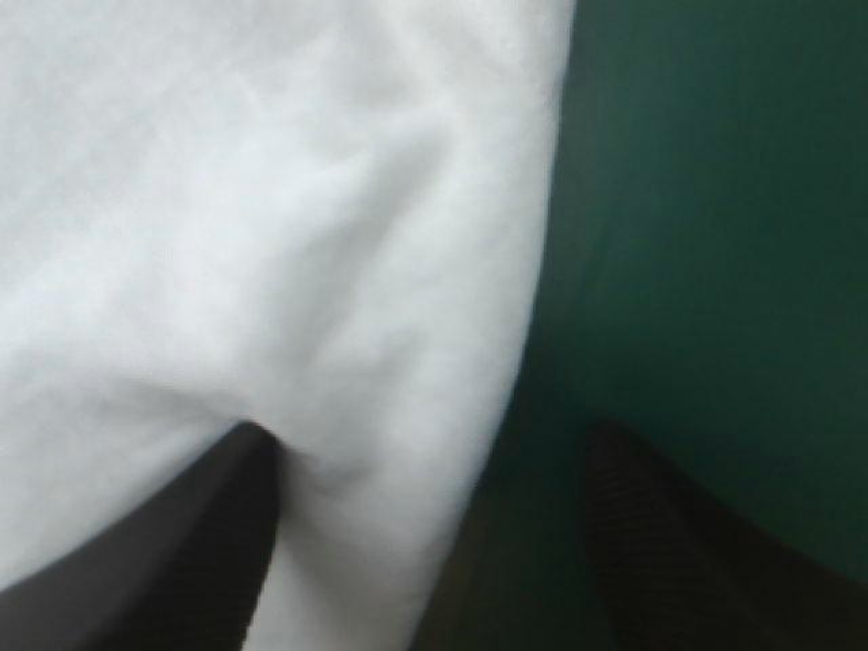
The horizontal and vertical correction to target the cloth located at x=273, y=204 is 2.6 centimeters to the left and 4.8 centimeters up.
